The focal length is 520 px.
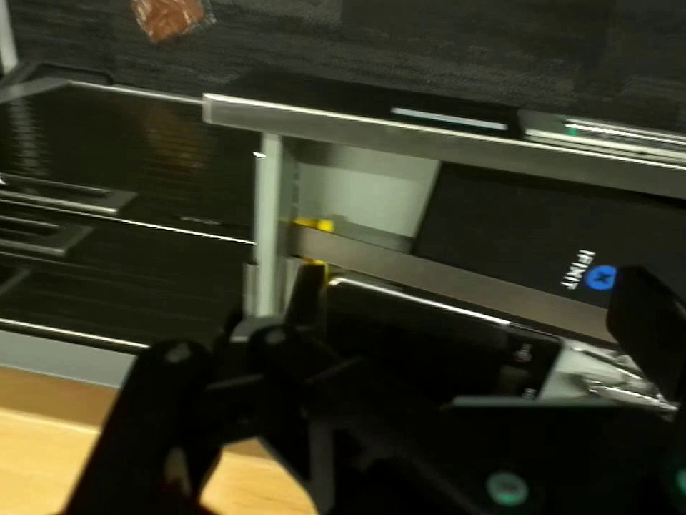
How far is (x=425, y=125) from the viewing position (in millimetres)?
298

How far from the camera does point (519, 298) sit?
38.1 cm

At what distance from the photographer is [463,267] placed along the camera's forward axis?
0.386 metres

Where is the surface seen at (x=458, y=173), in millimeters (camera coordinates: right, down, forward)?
(79, -57, 349)

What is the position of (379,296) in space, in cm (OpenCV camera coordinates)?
(3.0, 3.2, 43.4)

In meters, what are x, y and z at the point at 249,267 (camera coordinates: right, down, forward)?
(-0.071, 0.007, 0.408)

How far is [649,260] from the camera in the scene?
0.336 m

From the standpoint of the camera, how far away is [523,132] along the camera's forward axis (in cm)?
30.6

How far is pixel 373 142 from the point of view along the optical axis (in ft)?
0.995

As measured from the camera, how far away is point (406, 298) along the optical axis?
427 millimetres

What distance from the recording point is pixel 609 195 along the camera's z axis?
32.3 centimetres

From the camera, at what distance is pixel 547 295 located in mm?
371
